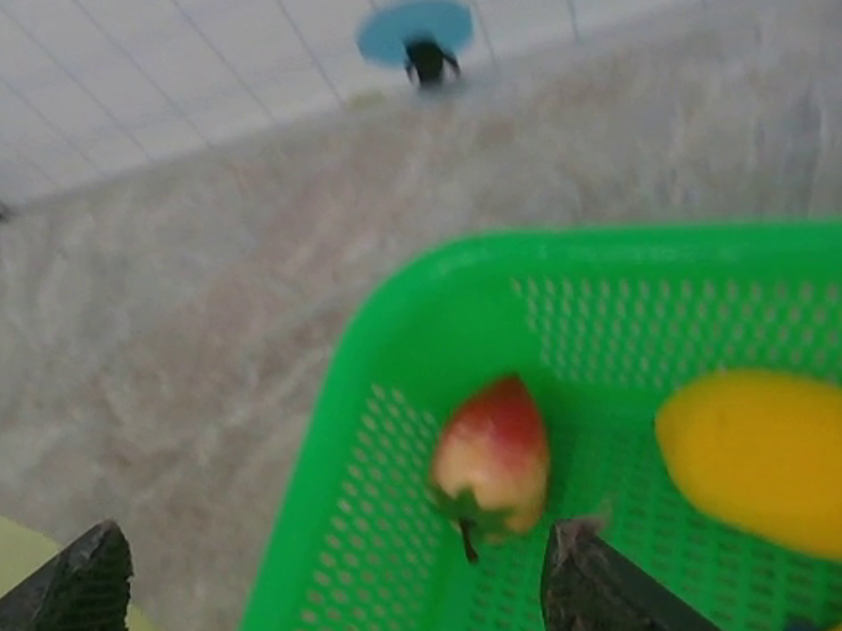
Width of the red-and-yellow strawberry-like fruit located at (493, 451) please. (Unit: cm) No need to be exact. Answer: About 5 centimetres.
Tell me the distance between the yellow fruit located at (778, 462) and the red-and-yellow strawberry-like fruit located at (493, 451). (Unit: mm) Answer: About 97 millimetres.
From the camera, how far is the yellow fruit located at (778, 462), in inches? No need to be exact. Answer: About 9 inches.
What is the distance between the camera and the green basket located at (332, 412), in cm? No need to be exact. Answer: About 29 centimetres.
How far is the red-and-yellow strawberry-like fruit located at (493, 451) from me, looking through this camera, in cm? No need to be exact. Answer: About 28 centimetres.
